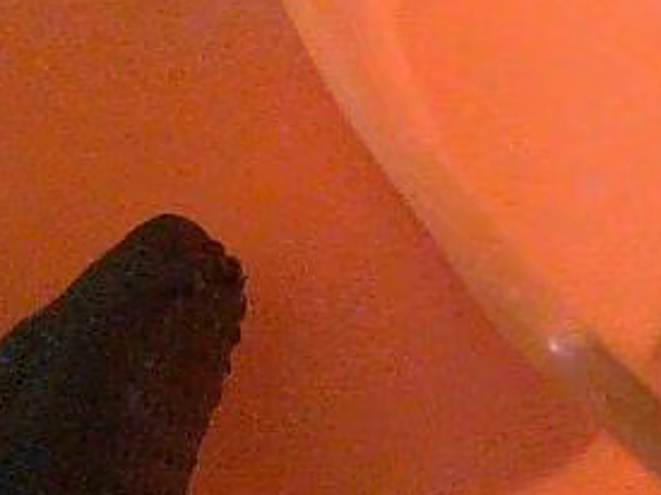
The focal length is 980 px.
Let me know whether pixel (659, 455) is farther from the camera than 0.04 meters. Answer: Yep.
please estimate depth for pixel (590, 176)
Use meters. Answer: 0.159 meters.
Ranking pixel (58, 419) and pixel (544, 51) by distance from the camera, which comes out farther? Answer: Pixel (544, 51).
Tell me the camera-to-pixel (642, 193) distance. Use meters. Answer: 0.163 meters.
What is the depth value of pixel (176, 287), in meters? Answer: 0.087 meters.
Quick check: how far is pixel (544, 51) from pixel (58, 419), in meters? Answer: 0.117 meters.
